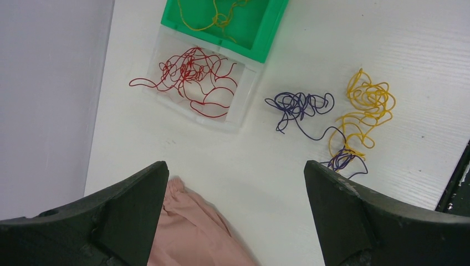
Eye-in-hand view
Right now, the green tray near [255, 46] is 10.5 inches from the gripper tips.
